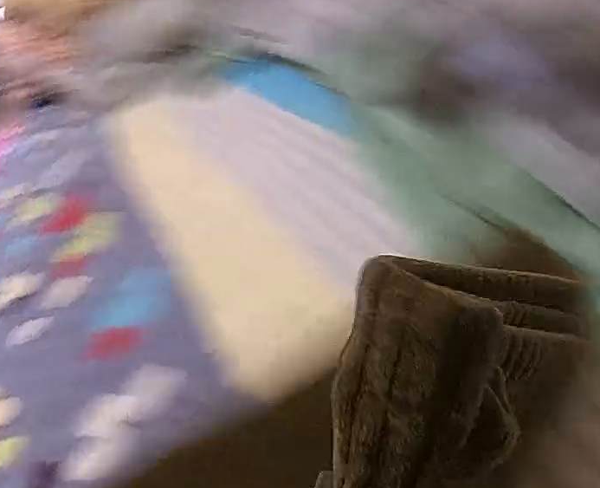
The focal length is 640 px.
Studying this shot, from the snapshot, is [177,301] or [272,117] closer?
[177,301]

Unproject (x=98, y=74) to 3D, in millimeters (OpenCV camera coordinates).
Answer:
(-343, -291, 1045)

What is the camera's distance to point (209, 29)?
923 mm

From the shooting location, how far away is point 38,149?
3.627ft

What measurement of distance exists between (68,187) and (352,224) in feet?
1.713

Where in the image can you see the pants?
[413, 380]

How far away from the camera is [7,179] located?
106.1 cm

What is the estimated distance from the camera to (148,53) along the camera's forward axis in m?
0.950

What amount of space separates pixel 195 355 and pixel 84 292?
0.673 feet

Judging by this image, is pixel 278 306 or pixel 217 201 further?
pixel 217 201

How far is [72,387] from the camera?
443mm

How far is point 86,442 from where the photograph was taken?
1.262 ft

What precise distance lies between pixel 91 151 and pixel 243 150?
1.184 feet

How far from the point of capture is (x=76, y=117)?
115.6 centimetres

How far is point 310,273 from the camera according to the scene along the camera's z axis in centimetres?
41.2

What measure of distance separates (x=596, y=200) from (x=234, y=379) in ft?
0.714

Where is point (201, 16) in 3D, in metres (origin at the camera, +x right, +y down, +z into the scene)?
(-0.150, -0.338, 0.920)
